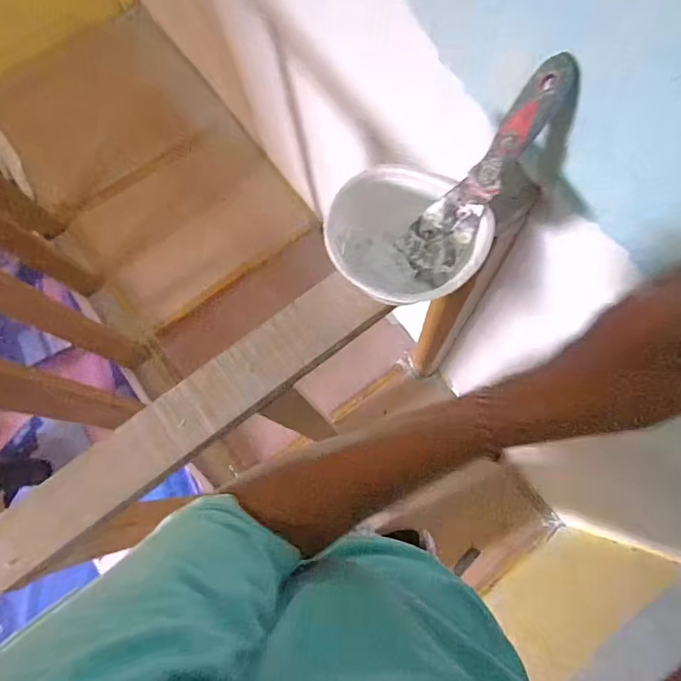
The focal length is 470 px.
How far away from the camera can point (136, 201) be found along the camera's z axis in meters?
1.668

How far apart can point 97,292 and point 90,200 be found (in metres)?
0.348

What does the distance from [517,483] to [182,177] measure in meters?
1.512

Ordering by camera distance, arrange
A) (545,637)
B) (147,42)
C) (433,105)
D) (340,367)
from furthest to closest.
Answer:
(147,42) > (340,367) > (545,637) > (433,105)

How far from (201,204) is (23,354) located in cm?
74.6

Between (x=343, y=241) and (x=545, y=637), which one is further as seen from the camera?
(x=545, y=637)

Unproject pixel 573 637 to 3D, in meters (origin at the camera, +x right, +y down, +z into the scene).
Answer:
(0.392, 0.499, 0.778)

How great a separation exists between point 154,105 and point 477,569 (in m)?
2.179

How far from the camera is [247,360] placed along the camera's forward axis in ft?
1.498

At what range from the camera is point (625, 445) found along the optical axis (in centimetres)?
76.8

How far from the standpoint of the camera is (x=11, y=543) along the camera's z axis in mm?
428

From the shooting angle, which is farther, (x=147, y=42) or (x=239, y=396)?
(x=147, y=42)

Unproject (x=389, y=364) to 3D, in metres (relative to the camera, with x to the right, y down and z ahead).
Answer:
(0.143, 0.071, 1.367)

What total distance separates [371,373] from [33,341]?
100.4 centimetres

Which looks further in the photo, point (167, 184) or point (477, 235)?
point (167, 184)

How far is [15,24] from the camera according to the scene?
174.0 centimetres

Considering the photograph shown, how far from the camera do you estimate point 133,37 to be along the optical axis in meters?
1.920

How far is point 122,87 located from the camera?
6.652 ft

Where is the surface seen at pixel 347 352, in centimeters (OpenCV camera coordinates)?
(2.1, 3.6, 138.5)

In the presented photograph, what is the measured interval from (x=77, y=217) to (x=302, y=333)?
1446 mm

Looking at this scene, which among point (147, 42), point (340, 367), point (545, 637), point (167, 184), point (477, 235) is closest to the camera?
point (477, 235)

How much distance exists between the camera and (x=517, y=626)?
914 mm

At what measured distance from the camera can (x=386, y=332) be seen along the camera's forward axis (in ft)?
4.508
